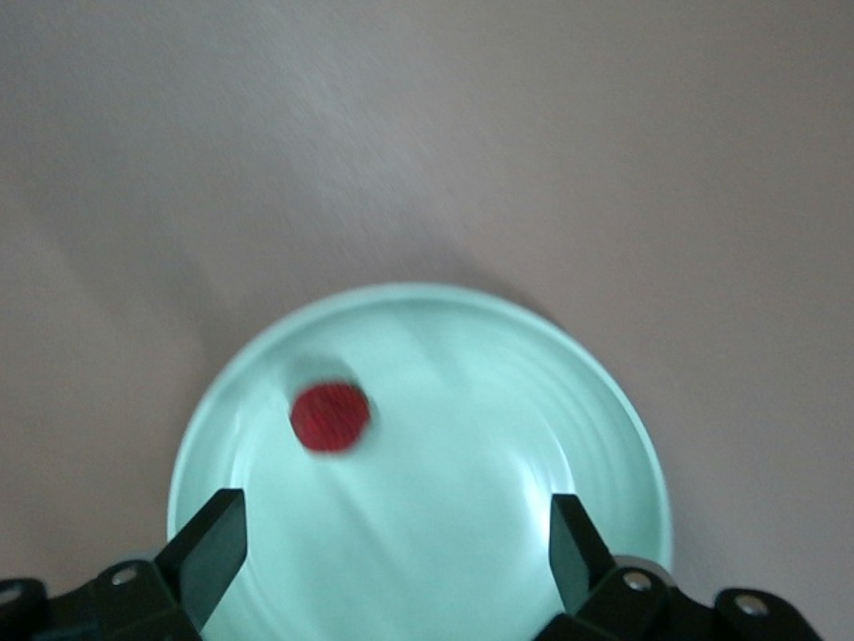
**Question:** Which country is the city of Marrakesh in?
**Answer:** Marrakesh is in Morocco.

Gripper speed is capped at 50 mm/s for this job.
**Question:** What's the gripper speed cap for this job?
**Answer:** 50 mm/s

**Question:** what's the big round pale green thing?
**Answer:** a plate

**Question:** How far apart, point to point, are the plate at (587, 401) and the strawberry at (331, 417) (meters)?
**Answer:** 0.103

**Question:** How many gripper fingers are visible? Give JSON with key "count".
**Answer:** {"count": 2}

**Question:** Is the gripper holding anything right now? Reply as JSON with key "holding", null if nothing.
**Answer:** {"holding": null}

